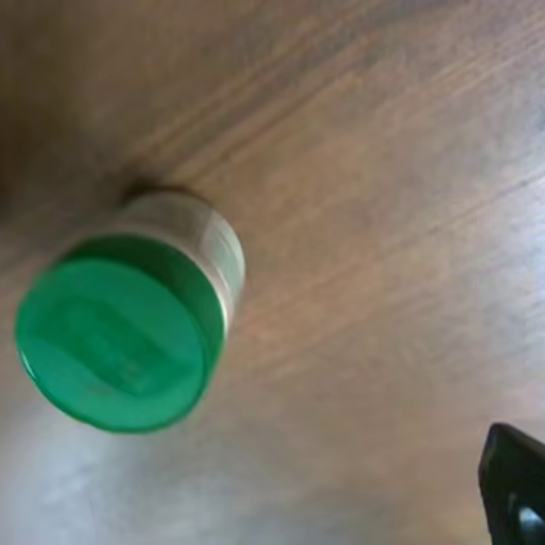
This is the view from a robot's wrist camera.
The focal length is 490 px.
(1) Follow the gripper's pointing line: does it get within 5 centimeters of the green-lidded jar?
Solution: yes
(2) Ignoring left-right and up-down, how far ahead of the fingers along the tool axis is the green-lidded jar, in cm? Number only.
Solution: 6.0
